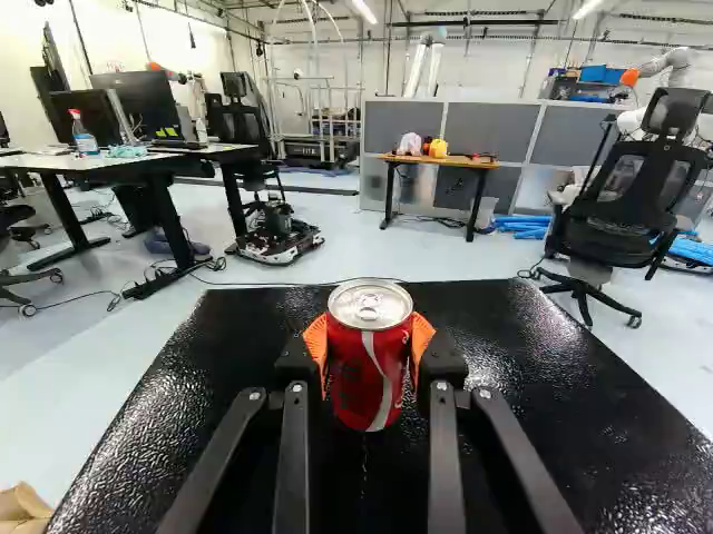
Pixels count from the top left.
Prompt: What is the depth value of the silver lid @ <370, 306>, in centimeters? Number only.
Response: 16.4

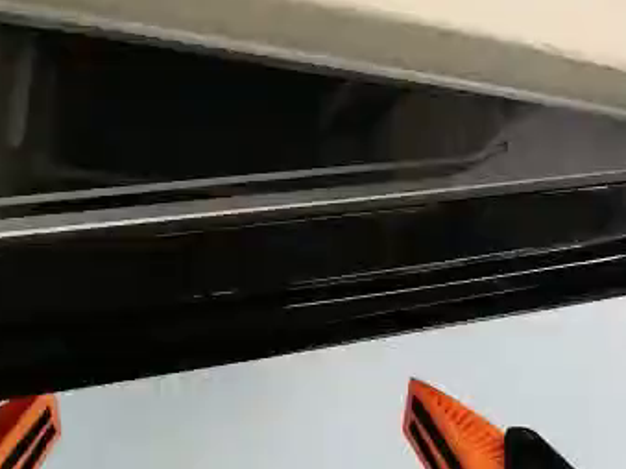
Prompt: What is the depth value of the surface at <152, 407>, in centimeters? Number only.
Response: 79.4

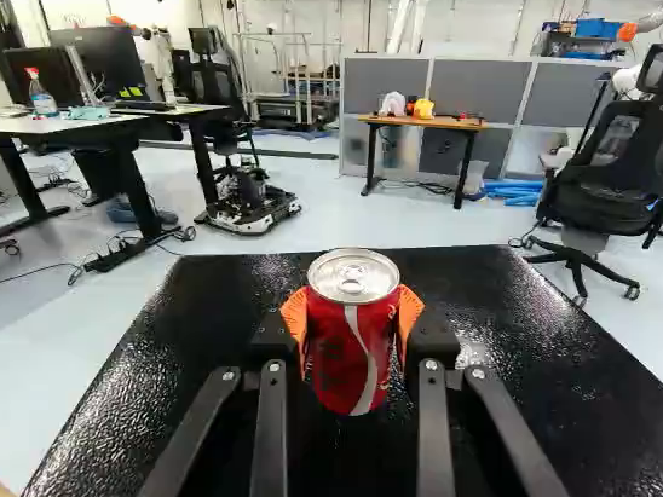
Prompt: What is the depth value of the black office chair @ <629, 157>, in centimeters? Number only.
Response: 117.1

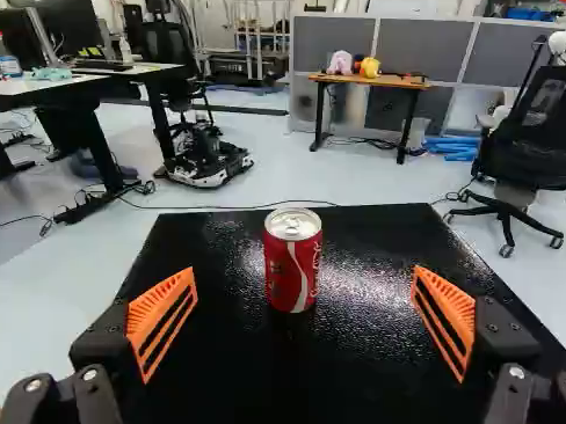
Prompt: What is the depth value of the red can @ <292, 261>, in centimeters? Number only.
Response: 25.1

